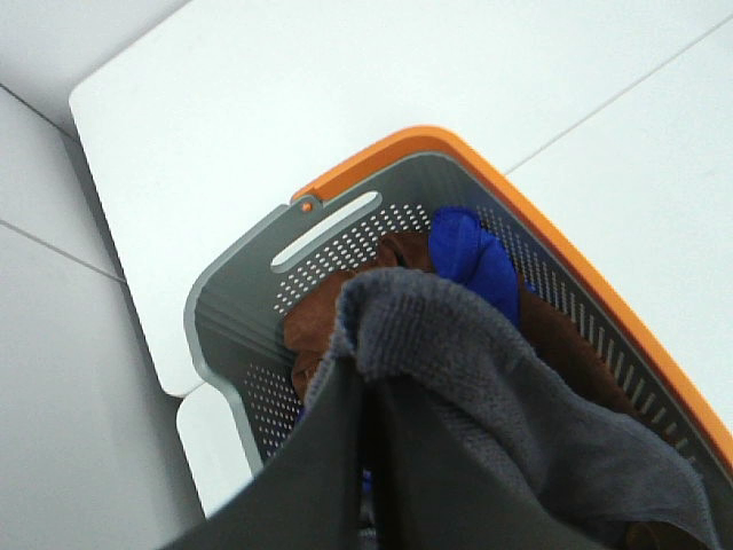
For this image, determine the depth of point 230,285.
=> 46.9 cm
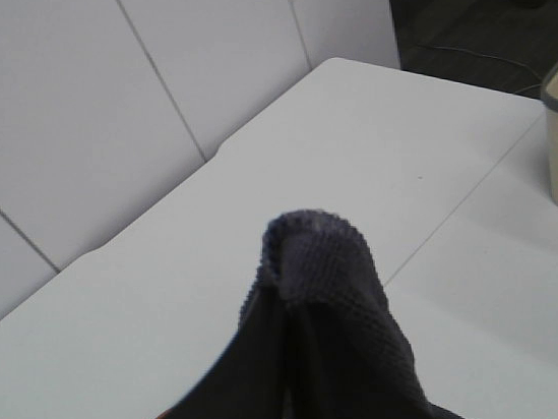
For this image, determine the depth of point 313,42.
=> 133.3 cm
